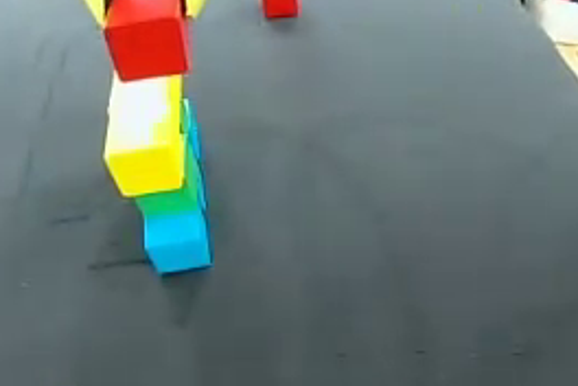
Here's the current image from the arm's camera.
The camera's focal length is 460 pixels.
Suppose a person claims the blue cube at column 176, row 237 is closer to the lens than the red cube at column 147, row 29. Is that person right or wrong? wrong
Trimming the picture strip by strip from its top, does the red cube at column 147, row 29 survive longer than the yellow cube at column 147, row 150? no
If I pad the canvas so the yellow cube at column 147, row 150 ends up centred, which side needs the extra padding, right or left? left
